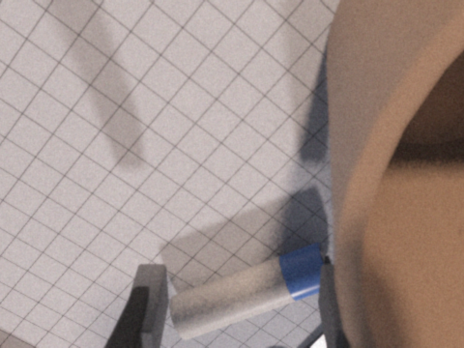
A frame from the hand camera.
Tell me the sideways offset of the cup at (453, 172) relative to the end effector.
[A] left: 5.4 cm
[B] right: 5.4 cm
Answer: B
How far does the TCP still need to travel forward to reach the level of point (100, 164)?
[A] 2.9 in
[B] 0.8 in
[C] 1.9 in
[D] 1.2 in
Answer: B
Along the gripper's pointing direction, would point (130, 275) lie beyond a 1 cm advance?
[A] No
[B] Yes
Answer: B
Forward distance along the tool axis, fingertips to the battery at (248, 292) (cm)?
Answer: 0.8 cm
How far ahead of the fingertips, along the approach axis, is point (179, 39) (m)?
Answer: 0.020 m
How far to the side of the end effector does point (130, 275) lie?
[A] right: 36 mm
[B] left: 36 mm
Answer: B
